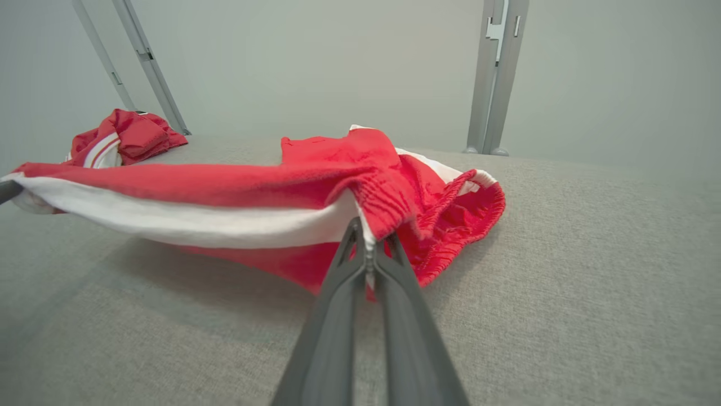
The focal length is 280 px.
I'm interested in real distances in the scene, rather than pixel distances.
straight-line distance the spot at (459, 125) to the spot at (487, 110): 6.5cm
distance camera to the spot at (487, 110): 60.3cm
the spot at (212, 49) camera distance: 76.1cm
